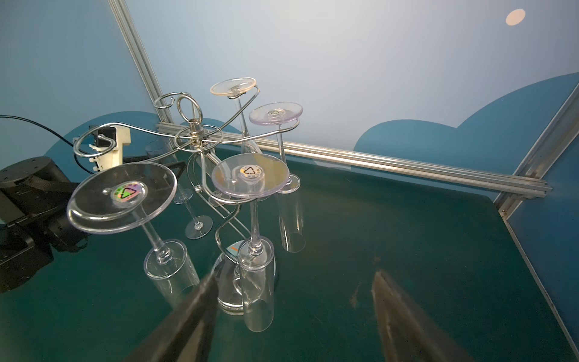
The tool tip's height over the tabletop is 13.6 in.
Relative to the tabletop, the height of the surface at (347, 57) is 12.7 in.
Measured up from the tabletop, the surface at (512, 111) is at 8.7 in.
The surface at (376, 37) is 14.4 in above the tabletop.
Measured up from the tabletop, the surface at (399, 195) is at 0.0 in.
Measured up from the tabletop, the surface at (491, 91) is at 10.3 in.
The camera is 17.4 in above the tabletop.
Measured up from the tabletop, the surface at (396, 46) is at 13.7 in.
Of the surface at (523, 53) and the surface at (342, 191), the surface at (342, 191) is lower.
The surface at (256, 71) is 11.2 in above the tabletop.
